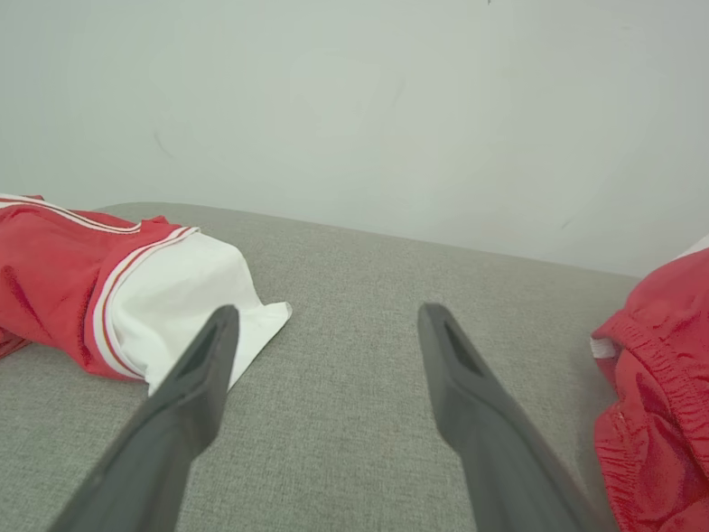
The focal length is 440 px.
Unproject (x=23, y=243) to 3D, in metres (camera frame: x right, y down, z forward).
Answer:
(-0.198, -0.014, 0.248)

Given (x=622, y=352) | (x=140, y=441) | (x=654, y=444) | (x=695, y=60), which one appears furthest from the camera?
(x=695, y=60)

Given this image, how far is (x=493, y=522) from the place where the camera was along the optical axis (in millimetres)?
64

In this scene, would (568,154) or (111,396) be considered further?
(568,154)

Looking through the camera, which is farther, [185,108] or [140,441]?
[185,108]

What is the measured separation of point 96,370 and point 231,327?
0.560 ft

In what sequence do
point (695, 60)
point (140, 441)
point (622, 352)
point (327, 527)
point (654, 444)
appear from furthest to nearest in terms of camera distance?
point (695, 60)
point (622, 352)
point (654, 444)
point (327, 527)
point (140, 441)

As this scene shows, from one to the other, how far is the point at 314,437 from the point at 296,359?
5.8cm

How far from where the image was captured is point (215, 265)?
0.27 m

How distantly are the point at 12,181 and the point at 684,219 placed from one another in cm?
97.2

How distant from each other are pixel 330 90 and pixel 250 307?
0.38 meters

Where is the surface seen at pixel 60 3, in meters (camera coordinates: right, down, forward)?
(-0.371, -0.334, 0.544)

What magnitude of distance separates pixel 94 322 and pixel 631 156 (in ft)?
2.10

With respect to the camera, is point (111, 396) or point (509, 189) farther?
point (509, 189)

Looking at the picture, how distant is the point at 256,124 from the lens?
1.953 feet

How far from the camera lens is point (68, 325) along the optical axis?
0.737 ft

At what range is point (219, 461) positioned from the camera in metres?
0.20

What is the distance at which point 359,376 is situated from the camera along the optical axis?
259 mm

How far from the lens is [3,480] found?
176 mm

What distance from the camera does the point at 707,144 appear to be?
0.58 metres

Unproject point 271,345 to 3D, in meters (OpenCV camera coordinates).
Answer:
(-0.053, 0.051, 0.272)

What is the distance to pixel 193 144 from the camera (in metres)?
0.61

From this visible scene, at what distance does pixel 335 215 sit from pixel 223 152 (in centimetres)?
17.8
